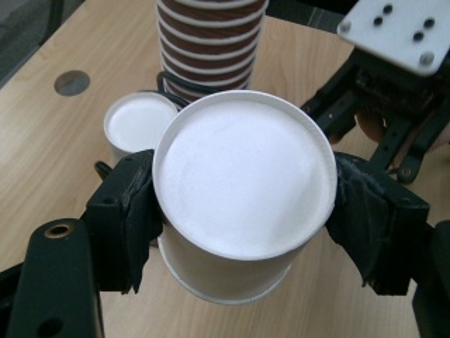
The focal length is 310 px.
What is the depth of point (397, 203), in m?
0.072
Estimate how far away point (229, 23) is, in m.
0.215
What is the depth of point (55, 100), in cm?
41.3
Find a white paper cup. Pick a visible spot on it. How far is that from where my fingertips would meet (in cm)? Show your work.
Where the fingertips would meet: pixel (236, 174), depth ≈ 11.2 cm
White paper cup: pixel (245, 165), depth ≈ 9.3 cm
Ahead = object depth - fingertip depth = 9.3 - 11.2 = -1.9 cm
Right of the fingertips ≈ 0.1 cm
Down from the fingertips ≈ -0.3 cm
Distance = sqrt(ahead^2 + right^2 + down^2) = sqrt((-1.9)^2 + 0.1^2 + (-0.3)^2) = 1.9 cm
